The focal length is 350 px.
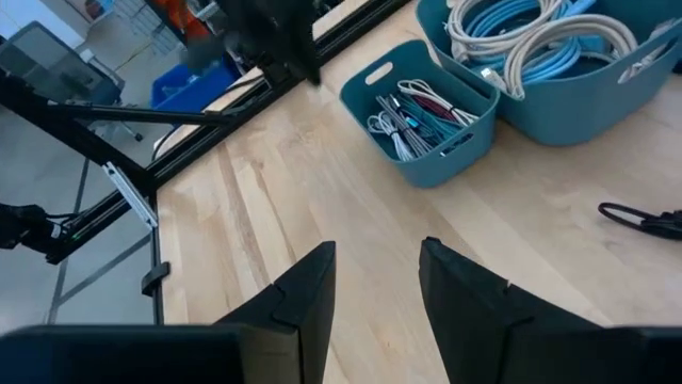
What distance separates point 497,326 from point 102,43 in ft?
18.848

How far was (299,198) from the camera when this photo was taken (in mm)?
534

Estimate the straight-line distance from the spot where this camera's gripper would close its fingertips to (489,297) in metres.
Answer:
0.045

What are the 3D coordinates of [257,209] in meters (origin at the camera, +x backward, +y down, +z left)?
(-0.563, 0.024, 0.139)

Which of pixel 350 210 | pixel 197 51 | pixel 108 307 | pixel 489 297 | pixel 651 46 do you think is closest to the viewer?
pixel 489 297

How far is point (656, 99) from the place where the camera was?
0.377 meters

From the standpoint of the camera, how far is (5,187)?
3.757 m

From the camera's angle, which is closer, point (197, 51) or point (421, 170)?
point (197, 51)

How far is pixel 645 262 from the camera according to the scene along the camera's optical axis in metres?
0.303

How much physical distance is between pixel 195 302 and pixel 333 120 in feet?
1.202

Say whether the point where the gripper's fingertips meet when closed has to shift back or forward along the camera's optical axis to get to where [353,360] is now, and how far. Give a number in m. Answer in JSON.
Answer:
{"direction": "forward", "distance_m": 0.258}

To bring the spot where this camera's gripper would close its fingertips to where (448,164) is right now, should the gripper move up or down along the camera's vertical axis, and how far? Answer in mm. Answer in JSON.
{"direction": "up", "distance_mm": 53}

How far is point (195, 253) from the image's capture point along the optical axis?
0.572 meters

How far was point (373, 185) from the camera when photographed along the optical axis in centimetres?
48.4

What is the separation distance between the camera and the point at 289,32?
0.988ft

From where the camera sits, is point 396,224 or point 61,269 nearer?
point 396,224

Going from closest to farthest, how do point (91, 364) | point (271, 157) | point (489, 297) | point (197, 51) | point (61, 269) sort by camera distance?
point (91, 364), point (489, 297), point (197, 51), point (271, 157), point (61, 269)

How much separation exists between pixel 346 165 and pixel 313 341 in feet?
1.526

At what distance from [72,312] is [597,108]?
2645mm

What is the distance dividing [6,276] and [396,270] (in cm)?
350.8

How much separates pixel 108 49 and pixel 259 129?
189.40 inches

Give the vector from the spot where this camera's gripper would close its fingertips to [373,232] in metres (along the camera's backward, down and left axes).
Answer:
(-0.333, 0.029, -0.029)

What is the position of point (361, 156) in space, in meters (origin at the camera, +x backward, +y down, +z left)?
(-0.527, -0.059, -0.029)

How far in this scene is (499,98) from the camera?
1.301 feet

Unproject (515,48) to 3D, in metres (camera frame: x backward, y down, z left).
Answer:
(-0.411, -0.176, -0.207)

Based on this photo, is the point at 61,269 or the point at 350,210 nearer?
the point at 350,210

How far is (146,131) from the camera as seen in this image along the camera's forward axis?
2.933 meters
